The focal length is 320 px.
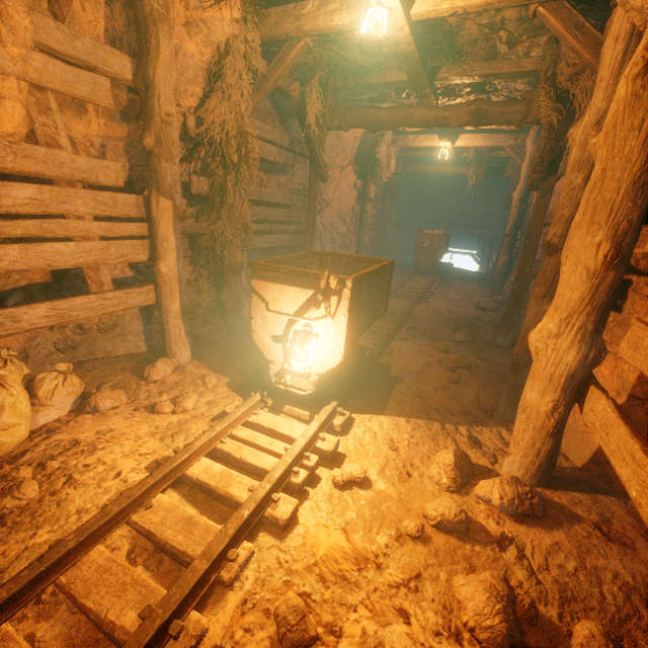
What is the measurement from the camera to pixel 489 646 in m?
1.60

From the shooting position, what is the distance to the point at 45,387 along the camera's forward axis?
3.06 m

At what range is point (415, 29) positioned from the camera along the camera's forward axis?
12.5ft

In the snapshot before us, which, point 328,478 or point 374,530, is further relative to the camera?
point 328,478

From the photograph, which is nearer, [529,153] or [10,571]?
[10,571]

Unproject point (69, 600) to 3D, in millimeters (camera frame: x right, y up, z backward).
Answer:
(-1292, -1406, -1645)

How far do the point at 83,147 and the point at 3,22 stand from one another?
1.04 m

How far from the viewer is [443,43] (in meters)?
4.79

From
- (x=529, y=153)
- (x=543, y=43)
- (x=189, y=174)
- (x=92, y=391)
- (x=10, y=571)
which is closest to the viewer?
(x=10, y=571)

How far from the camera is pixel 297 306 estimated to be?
9.57 feet

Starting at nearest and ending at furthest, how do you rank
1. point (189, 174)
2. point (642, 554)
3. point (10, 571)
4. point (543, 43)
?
point (10, 571) → point (642, 554) → point (189, 174) → point (543, 43)

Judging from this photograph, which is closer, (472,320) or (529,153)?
(472,320)

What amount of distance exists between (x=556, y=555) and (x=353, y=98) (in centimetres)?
845

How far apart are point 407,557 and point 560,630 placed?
0.85 meters

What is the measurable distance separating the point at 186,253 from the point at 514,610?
183 inches

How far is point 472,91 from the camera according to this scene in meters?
5.91

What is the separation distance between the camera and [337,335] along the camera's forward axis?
2.83m

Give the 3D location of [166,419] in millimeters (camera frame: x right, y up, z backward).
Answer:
(-1598, -971, -3289)

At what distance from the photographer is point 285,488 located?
2564 millimetres

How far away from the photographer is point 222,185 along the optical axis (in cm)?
447

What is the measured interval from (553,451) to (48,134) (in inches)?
196

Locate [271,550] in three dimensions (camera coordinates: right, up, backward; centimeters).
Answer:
(-32, -141, -201)

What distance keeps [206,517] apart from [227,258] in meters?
3.48
